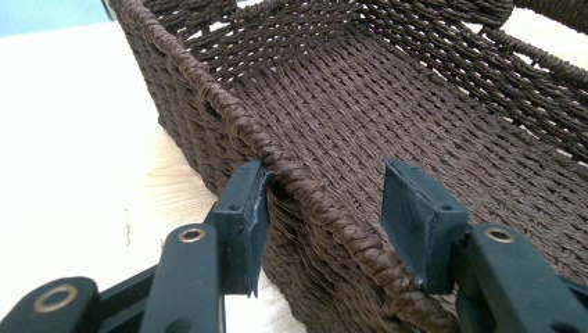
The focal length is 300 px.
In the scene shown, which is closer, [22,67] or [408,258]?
[408,258]

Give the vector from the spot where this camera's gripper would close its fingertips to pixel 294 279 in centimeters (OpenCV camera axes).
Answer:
(-0.9, 4.9, 3.6)

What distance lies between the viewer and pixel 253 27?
26.5 cm

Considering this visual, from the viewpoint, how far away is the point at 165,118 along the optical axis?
9.13 inches

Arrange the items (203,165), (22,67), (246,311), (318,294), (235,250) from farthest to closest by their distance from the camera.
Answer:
1. (22,67)
2. (203,165)
3. (246,311)
4. (318,294)
5. (235,250)

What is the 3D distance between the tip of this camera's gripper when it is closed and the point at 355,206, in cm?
10.5

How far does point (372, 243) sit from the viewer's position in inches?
3.09

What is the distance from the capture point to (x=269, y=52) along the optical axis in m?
0.289

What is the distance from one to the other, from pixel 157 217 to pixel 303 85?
0.170 metres

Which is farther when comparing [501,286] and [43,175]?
[43,175]

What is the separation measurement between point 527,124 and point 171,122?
0.981 ft

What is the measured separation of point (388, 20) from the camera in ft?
1.074

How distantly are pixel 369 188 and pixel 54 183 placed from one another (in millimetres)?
235

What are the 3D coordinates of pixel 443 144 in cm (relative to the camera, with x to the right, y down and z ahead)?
(12.4, -1.8, 25.1)

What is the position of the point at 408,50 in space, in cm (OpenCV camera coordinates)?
(12.2, -12.4, 32.0)

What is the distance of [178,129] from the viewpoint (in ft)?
0.708

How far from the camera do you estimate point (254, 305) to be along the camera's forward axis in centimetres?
18.3

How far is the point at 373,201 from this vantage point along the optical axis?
214mm

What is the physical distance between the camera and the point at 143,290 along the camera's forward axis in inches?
2.59

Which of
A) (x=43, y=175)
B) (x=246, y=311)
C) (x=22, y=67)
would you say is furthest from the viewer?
(x=22, y=67)

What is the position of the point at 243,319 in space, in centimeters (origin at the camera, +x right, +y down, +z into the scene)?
(-3.0, 9.1, 17.9)

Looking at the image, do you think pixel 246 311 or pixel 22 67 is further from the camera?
pixel 22 67

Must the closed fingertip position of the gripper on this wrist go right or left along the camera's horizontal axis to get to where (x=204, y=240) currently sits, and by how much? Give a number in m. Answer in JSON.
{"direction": "left", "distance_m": 0.029}

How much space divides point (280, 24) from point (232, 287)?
263 mm

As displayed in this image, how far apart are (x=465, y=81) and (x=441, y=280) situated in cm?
27.4

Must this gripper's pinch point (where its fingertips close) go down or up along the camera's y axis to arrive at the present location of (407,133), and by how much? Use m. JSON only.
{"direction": "up", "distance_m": 0.035}

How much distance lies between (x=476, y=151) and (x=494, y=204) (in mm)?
50
